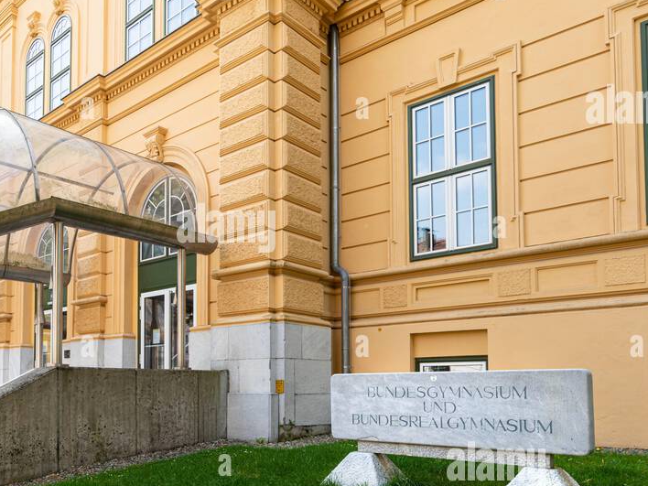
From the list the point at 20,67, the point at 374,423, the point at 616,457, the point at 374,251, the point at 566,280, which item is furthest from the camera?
the point at 20,67

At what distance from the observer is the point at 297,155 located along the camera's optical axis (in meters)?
12.5

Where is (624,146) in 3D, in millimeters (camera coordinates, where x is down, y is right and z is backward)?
(-1387, 4327, -10448)

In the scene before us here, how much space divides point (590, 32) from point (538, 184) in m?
2.44

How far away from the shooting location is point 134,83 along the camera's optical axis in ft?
50.9

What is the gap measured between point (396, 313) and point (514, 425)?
244 inches

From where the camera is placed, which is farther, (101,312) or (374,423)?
(101,312)

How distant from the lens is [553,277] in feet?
35.6

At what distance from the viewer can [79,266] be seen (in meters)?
15.6

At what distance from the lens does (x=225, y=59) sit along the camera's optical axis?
1296 cm

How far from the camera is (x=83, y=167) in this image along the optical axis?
11.7 meters

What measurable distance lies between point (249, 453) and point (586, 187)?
21.3 feet

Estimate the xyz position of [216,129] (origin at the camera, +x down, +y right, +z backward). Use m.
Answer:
(-2.34, -2.24, -13.49)

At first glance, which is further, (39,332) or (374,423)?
(39,332)

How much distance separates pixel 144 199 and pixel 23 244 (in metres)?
2.93

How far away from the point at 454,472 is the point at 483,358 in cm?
428

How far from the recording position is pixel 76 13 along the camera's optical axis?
1782cm

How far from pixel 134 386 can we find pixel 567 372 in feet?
21.0

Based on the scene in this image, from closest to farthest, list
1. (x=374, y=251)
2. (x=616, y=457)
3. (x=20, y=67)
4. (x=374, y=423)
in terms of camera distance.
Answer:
1. (x=374, y=423)
2. (x=616, y=457)
3. (x=374, y=251)
4. (x=20, y=67)

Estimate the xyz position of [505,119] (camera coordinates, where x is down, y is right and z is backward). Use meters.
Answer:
(-2.05, 2.97, -11.66)

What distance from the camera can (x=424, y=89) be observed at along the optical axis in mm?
12771

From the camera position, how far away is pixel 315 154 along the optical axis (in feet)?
42.4
